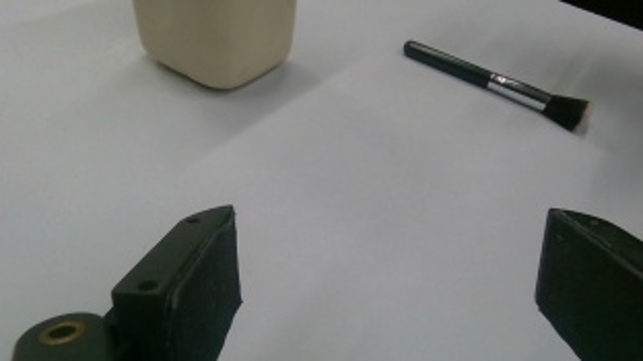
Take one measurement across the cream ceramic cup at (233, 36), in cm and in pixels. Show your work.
Physical size ≈ 9.4 cm
Opposite edges: (141, 36), (291, 36)
Size in pixels = 291 - 141 = 150 px
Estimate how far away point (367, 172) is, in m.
0.256
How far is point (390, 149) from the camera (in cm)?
27.4
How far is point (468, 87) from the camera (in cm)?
33.9
